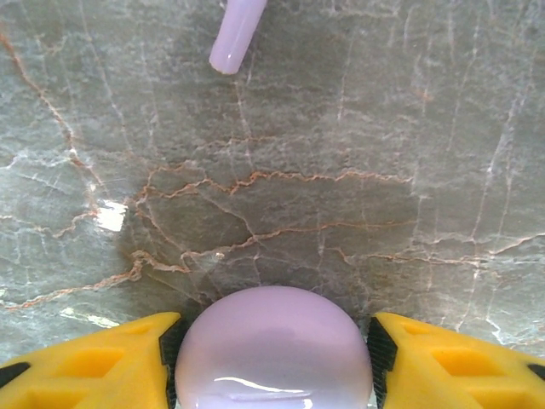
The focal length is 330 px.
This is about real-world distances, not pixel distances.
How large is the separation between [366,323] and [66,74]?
9.5cm

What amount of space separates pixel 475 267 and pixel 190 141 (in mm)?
79

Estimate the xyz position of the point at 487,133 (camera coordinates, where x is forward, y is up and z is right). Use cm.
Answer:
(7.2, 1.5, 4.6)

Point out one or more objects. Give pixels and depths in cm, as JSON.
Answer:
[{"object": "round lilac case", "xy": [272, 336], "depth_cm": 7.7}, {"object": "counter", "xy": [400, 128], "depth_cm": 7.2}, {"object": "lilac earbud", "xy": [237, 33], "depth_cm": 5.6}]

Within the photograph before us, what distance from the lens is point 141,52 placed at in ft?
0.214

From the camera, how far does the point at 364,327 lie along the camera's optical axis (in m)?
0.094

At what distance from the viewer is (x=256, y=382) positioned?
77mm

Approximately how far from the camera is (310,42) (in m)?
0.065

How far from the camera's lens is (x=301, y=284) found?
0.088 metres

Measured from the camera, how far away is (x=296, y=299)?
0.082m

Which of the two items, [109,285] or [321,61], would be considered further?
[109,285]

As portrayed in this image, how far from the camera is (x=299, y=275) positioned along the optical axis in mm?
87

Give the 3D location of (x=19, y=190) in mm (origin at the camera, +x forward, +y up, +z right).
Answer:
(77, 3, -60)

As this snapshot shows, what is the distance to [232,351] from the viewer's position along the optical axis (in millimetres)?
77

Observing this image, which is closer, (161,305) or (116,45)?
(116,45)

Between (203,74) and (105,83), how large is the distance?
2.0 centimetres

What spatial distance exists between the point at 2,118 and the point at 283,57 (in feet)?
0.199
